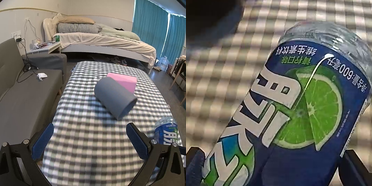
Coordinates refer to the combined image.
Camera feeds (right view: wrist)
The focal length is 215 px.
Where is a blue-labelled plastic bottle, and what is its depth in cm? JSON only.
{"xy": [294, 125], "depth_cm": 9.2}
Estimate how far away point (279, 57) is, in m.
0.105
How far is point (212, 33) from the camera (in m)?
0.214
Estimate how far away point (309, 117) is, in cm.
9.2
